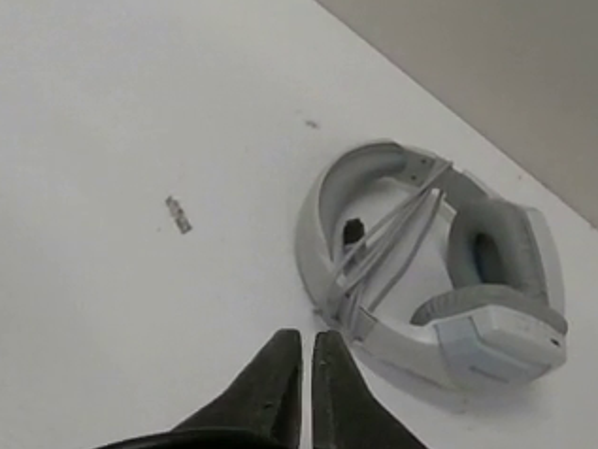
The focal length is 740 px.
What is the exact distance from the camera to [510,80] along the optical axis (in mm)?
687

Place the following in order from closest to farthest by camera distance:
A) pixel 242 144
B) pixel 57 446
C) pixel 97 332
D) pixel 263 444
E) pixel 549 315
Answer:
pixel 263 444 → pixel 57 446 → pixel 97 332 → pixel 549 315 → pixel 242 144

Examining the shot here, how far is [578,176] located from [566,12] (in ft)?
0.558

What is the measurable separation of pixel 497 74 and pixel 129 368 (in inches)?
17.15

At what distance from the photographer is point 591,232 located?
2.419 feet

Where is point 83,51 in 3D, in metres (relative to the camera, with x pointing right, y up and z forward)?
(-0.165, 0.132, 0.582)

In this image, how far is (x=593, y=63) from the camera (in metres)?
0.637

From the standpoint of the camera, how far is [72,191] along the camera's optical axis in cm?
51.4

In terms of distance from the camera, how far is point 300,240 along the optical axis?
0.559 metres

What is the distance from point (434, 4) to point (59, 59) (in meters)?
0.332

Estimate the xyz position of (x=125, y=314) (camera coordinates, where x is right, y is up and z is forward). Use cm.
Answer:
(-11.2, -5.8, 48.2)

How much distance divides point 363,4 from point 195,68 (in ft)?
0.630

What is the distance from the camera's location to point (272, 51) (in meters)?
0.671

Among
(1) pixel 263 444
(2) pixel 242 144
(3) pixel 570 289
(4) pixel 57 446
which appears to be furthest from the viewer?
(3) pixel 570 289

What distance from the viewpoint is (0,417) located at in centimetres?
41.8

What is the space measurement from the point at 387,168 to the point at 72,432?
12.66 inches

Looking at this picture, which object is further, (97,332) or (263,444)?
(97,332)

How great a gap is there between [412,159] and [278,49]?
0.164 meters

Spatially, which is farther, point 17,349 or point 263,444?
point 17,349

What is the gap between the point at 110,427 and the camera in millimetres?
441

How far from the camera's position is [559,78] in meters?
0.661

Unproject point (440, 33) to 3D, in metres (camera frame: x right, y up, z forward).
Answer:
(0.133, 0.179, 0.693)

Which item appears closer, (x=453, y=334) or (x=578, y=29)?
(x=453, y=334)
